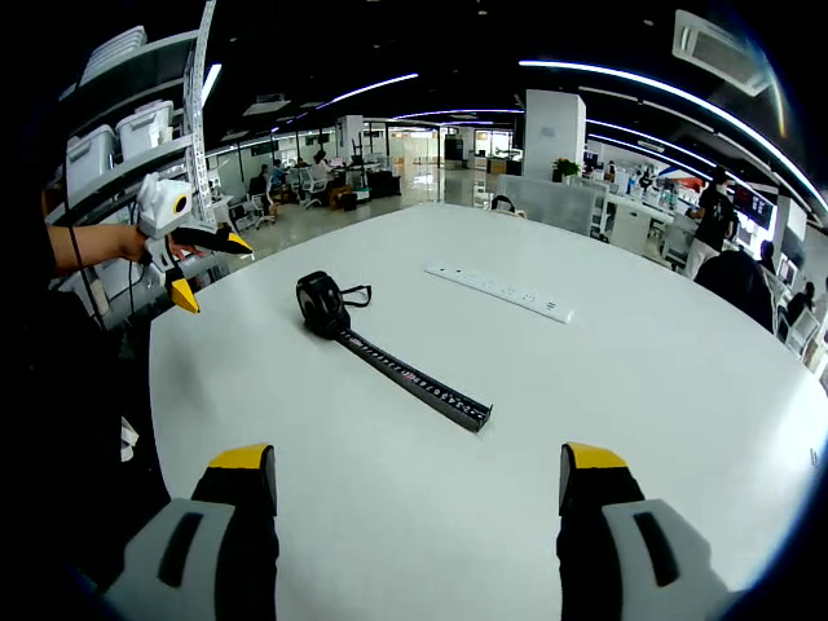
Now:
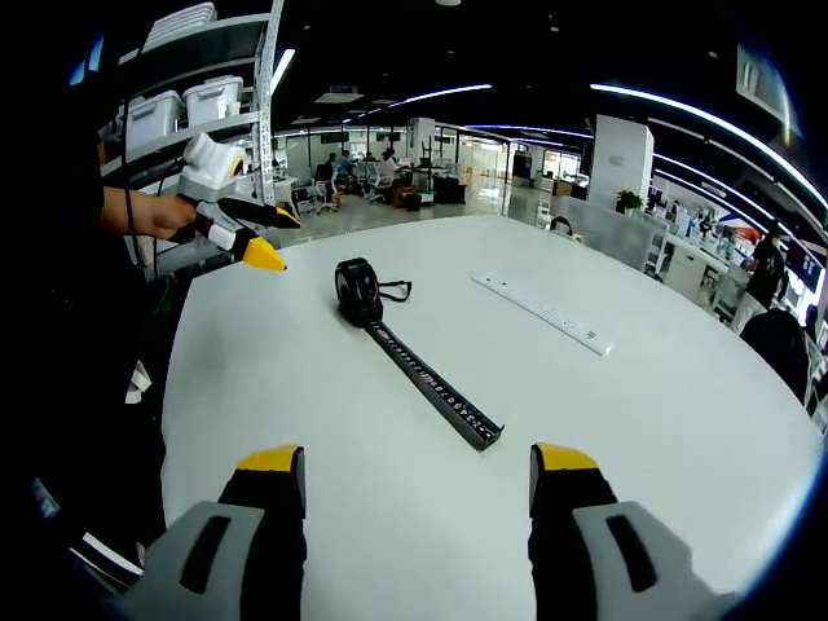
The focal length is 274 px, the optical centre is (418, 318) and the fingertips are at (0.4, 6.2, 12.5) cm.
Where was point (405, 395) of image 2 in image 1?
[388, 394]
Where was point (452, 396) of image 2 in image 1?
[437, 388]
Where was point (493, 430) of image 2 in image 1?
[483, 411]
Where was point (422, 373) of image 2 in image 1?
[403, 372]
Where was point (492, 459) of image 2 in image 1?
[487, 439]
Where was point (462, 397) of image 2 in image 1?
[447, 388]
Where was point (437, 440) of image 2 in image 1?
[428, 430]
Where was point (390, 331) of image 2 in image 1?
[362, 338]
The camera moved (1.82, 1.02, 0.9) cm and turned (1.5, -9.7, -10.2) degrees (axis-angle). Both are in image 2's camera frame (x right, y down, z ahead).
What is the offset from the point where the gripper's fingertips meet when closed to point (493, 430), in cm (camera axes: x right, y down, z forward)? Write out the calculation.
Match in image 1: (483, 411)
Lens distortion: too large to triangulate
Estimated depth ≈ 23.5 cm
Right of the camera ≈ 7.1 cm
Down from the camera ≈ 10.5 cm
Offset = (right, down, depth) - fingertips = (7.1, 10.5, 23.5) - (0.4, 6.2, 12.5) = (6.7, 4.3, 11.0) cm
Would the fingertips close on that exact spot? no
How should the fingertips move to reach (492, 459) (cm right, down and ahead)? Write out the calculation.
Match in image 1: (487, 439)
Lens distortion: too large to triangulate
Estimated depth ≈ 22.3 cm
Right of the camera ≈ 6.8 cm
Down from the camera ≈ 13.1 cm
Offset = (right, down, depth) - fingertips = (6.8, 13.1, 22.3) - (0.4, 6.2, 12.5) = (6.4, 6.9, 9.8) cm
Would the fingertips close on that exact spot? no
